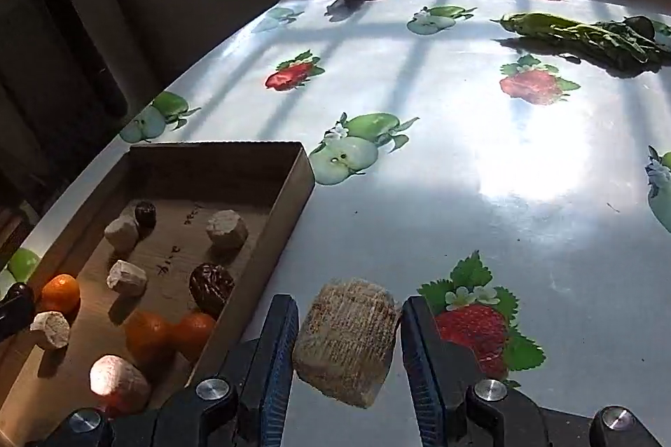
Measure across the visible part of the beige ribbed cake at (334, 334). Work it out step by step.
Actual size ≈ 2.5 cm
Edges: (302, 324), (392, 354)
Apparent size = sqrt((392 - 302)^2 + (354 - 324)^2) = 95 px
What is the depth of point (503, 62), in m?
0.388
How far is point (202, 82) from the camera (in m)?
0.509
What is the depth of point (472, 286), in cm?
23.3
